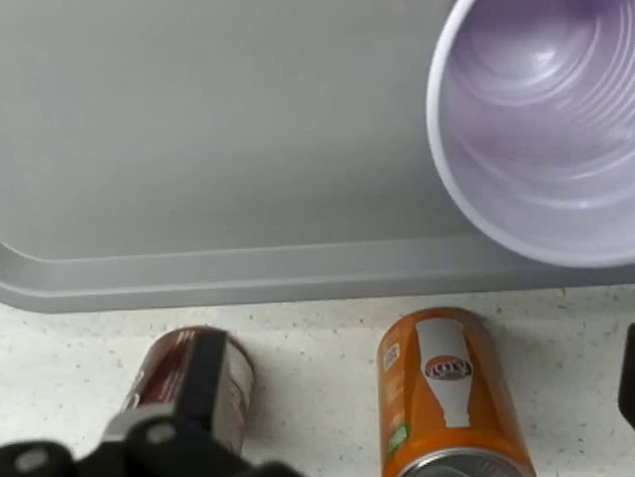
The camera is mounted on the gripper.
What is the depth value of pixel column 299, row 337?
Around 35.8 cm
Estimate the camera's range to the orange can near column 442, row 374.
Around 29.3 cm
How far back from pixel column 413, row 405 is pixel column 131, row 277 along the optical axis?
Around 5.5 cm
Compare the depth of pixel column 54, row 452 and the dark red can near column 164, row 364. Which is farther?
The dark red can near column 164, row 364
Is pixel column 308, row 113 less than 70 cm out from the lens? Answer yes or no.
Yes
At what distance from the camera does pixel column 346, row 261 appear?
Around 33.0 cm
